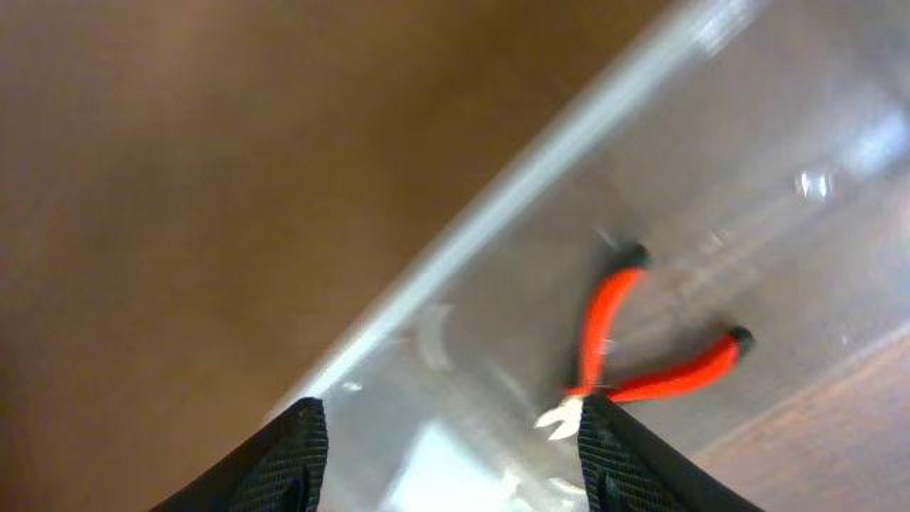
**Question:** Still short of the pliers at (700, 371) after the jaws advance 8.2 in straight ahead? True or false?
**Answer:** False.

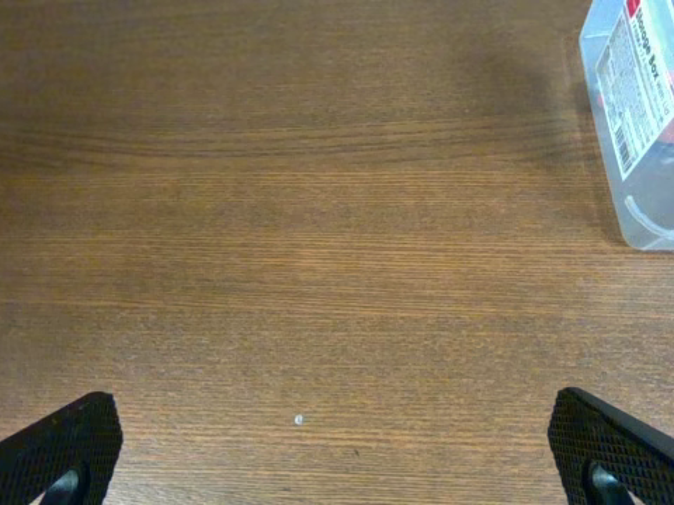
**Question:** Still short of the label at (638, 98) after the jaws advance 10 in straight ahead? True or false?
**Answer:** False.

